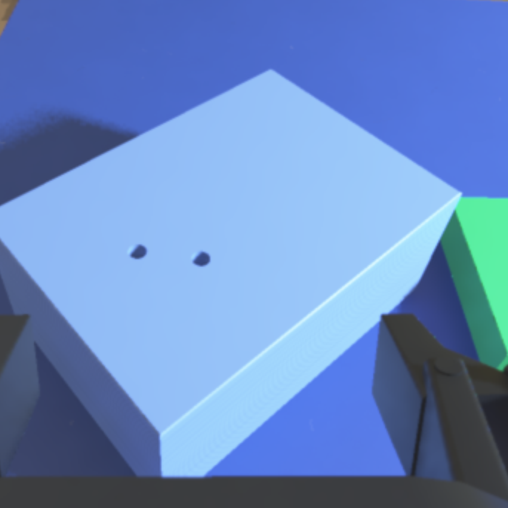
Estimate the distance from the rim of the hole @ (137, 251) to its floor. 0.6 cm
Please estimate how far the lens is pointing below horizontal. 51°
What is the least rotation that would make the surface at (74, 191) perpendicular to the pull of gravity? 0°
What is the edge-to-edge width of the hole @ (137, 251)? 0.7 cm
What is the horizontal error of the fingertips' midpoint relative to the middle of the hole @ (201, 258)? 6.5 cm
